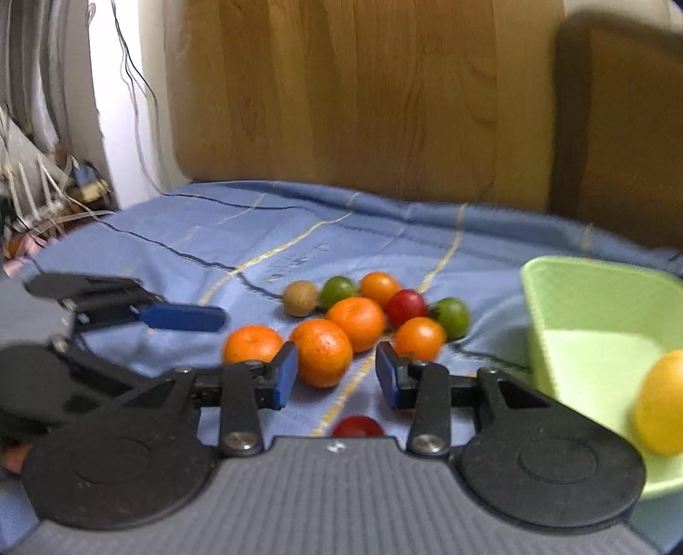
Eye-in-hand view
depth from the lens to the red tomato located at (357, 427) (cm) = 12
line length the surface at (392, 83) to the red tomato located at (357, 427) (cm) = 37
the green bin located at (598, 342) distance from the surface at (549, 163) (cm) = 21
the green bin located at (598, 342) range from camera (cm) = 17
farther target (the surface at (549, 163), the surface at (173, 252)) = surface at (173, 252)
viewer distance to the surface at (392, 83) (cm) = 33
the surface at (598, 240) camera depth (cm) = 25
